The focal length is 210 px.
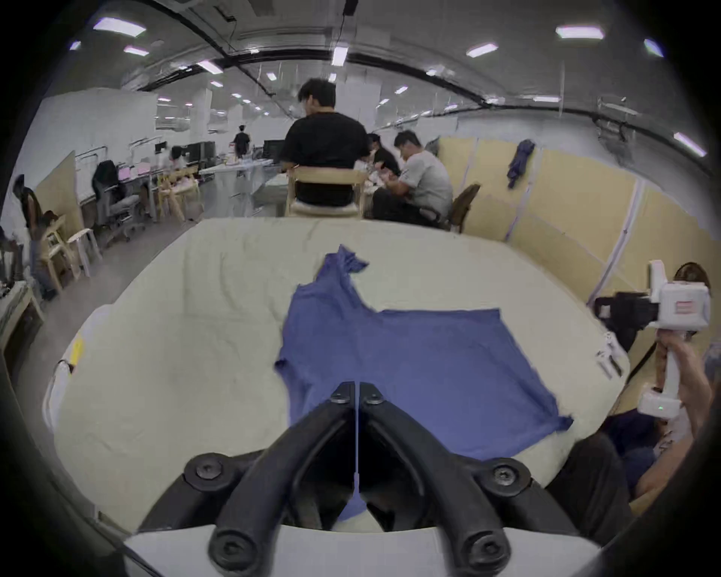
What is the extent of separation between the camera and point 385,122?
6.176 m

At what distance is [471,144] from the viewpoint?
2027mm

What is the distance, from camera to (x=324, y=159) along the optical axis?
3.461ft

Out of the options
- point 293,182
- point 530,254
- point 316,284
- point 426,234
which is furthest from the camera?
point 530,254

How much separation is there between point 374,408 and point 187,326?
461 mm

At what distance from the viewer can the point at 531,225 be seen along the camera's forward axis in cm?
138.3

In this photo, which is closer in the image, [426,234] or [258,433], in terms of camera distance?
[258,433]

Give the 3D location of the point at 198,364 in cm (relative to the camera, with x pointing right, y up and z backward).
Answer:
(-29.2, -13.4, -29.7)

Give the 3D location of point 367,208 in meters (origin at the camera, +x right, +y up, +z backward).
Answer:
(0.062, 0.769, -1.926)

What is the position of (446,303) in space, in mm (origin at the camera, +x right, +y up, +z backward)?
(240, -38, -567)

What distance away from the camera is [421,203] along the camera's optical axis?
1.420 metres

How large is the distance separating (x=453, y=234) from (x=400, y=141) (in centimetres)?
91.9

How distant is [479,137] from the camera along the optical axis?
6.142ft

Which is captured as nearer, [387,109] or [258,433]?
[258,433]

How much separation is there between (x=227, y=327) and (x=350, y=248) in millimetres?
497

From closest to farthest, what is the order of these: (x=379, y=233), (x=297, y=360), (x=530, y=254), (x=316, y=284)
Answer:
(x=297, y=360) < (x=316, y=284) < (x=379, y=233) < (x=530, y=254)

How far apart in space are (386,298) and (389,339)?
13.8cm

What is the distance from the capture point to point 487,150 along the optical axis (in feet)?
5.893

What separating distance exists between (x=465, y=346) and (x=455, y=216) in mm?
1242

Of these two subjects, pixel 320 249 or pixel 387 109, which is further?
pixel 387 109

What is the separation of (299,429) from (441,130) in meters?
3.923

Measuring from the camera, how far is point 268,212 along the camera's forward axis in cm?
180.6

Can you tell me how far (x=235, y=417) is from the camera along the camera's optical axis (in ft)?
0.812
